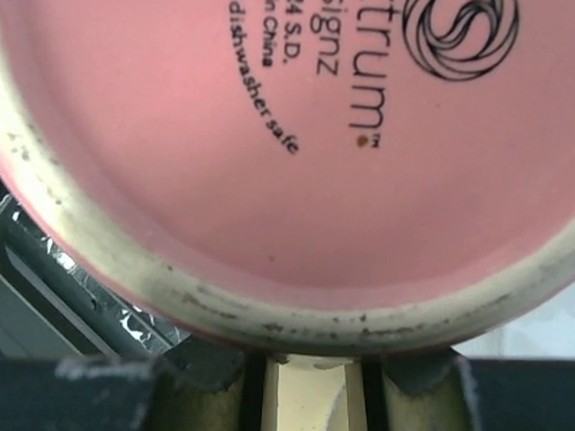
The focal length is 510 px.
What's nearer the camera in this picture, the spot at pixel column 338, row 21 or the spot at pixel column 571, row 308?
spot at pixel column 338, row 21
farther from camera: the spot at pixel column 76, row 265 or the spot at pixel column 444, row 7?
spot at pixel column 76, row 265
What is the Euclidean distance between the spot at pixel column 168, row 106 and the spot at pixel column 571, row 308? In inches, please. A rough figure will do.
9
